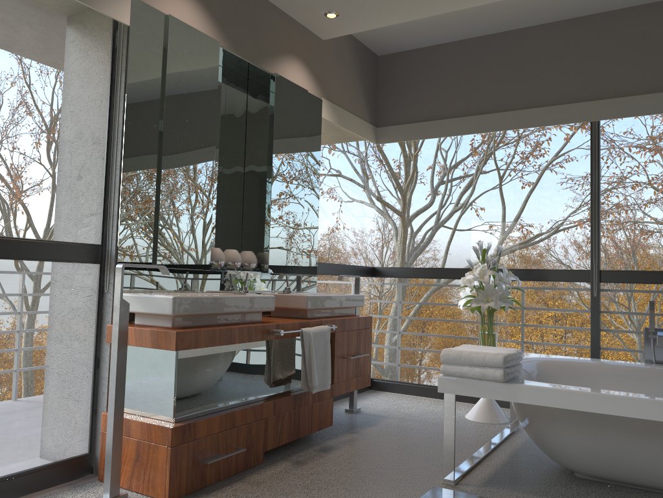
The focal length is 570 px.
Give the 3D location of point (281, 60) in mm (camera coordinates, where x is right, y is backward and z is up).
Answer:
(-343, -3926, 1247)

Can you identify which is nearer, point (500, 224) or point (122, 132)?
point (122, 132)

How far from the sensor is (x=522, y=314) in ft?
25.9

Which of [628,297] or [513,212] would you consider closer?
[513,212]

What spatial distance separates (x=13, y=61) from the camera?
440 centimetres

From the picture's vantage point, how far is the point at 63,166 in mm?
6710

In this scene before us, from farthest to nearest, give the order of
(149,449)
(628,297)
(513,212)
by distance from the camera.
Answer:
(628,297)
(513,212)
(149,449)

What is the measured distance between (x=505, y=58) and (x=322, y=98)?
5.08ft

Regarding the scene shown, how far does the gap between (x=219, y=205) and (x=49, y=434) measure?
3798mm

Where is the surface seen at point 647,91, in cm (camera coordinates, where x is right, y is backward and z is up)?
(225, -409, 108)

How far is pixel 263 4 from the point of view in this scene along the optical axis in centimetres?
376

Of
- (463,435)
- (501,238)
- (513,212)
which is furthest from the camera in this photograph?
(501,238)

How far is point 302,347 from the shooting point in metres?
3.15

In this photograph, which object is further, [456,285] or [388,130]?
[456,285]

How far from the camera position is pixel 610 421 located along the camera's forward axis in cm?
258

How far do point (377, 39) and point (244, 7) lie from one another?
5.31 feet

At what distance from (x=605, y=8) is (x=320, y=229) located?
11.5 feet

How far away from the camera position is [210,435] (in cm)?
261

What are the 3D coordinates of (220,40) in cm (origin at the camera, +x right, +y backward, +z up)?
(-66, -340, 120)

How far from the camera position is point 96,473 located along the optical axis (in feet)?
8.84

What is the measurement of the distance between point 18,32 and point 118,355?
6.22 meters

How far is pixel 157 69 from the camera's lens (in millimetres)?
2965

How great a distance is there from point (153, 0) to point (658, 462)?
327 cm
